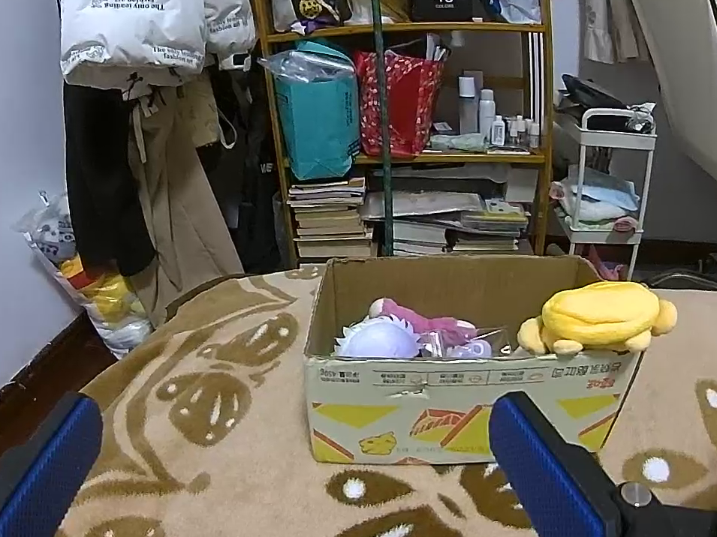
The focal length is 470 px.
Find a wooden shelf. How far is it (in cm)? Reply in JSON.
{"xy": [478, 159], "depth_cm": 104.2}
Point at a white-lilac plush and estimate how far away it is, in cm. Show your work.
Pixel: (378, 338)
Opposite edges: (343, 338), (417, 339)
Apparent size = √((417 - 343)² + (339 - 338)²) = 74 px
Actual size ≈ 5.8 cm
Depth = focal length · actual size / apparent size = 470 · 5.8 / 74 = 36.8 cm
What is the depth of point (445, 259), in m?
0.395
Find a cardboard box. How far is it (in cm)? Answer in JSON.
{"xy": [460, 412], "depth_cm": 29.2}
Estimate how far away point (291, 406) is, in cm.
41.3
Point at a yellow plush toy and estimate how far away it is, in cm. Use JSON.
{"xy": [595, 318], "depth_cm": 24.2}
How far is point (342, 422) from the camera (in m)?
0.313
